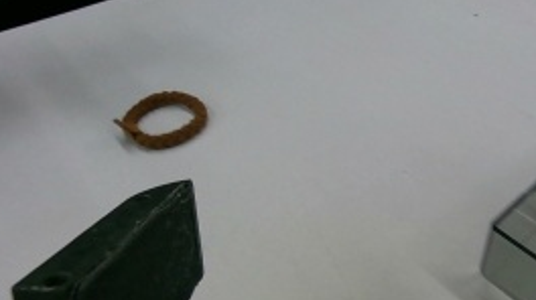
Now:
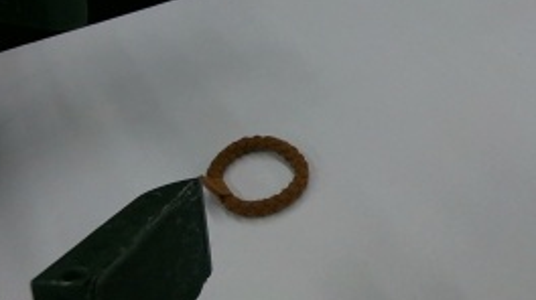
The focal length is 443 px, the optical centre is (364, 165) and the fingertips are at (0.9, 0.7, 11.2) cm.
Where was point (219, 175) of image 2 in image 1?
[133, 121]
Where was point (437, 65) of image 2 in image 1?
[320, 35]
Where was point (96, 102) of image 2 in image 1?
[28, 85]
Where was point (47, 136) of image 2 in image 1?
out of view
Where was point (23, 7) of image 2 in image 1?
out of view
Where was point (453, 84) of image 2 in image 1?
[332, 47]
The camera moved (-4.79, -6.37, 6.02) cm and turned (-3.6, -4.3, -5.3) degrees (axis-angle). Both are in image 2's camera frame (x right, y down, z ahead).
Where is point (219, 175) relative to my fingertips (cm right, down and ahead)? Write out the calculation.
Match in image 1: (133, 121)
Lens distortion: small
Without the rotation = (133, 121) rotated by (3.6, 4.3, 5.3) degrees = (178, 76)
Disparity in y = 76 - 175 = -99 px
Pixels from centre = 76 - 165 = -89 px
Depth = (focal length * move down - pixels from centre * move ahead) / disparity = (443 * (-6.37) - (-89) * 6.02) / (-99) = (-2821.91 - (-535.78)) / (-99) = -2286.13 / (-99) = 23.1 cm
Right of the camera = (x - centre x) * depth / focal length = (219 - 364) * 23.1 / 443 = -7.6 cm
Down from the camera = (y - centre y) * depth / focal length = (175 - 165) * 23.1 / 443 = 0.5 cm
Offset = (right, down, depth) - fingertips = (-7.6, 0.5, 23.1) - (0.9, 0.7, 11.2) = (-8.5, -0.2, 11.9) cm
Would the fingertips close on that exact spot? no
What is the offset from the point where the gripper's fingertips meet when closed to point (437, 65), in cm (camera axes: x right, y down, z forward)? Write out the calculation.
Match in image 1: (320, 35)
Lens distortion: small
Without the rotation = (320, 35) rotated by (3.6, 4.3, 5.3) degrees = (366, 3)
Disparity in x = 366 - 437 = -71 px
Pixels from centre = 366 - 364 = 2 px
Depth = (focal length * move right - pixels from centre * move ahead) / disparity = (443 * (-4.79) - 2 * 6.02) / (-71) = (-2121.97 - 12.04) / (-71) = -2134.01 / (-71) = 30.1 cm
Right of the camera = (x - centre x) * depth / focal length = (437 - 364) * 30.1 / 443 = 5.0 cm
Down from the camera = (y - centre y) * depth / focal length = (65 - 165) * 30.1 / 443 = -6.8 cm
Offset = (right, down, depth) - fingertips = (5.0, -6.8, 30.1) - (0.9, 0.7, 11.2) = (4.1, -7.5, 18.9) cm
Would the fingertips close on that exact spot? no
